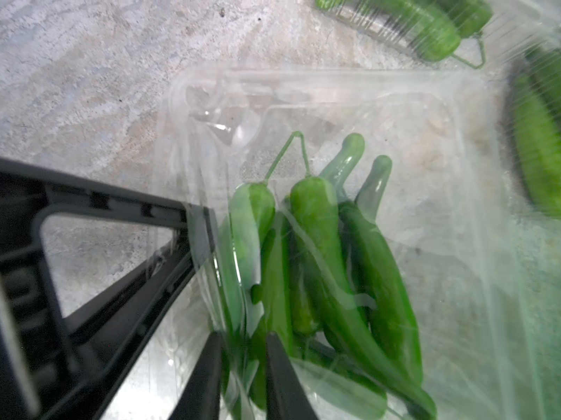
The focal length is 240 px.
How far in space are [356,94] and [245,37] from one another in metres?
0.088

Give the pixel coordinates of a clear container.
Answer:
(326,105)

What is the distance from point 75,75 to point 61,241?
0.322ft

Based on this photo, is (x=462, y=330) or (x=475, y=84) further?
(x=475, y=84)

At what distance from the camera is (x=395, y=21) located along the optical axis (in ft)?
0.592

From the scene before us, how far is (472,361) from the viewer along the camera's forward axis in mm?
171

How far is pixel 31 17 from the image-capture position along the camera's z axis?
132mm

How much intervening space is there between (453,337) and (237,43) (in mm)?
237

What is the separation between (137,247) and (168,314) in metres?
0.040

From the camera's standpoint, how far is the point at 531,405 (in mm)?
177

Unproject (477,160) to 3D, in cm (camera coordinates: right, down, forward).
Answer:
(14.6, -3.5, 19.8)

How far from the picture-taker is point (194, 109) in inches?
5.89

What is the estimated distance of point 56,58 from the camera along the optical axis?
13.2 cm

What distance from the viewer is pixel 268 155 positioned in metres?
0.157

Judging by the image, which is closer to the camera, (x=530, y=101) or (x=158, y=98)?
(x=158, y=98)

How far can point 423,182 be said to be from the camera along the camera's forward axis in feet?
0.603

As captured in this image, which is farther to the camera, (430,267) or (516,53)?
(516,53)

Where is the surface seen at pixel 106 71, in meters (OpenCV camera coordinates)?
(-0.112, -0.084, 0.139)
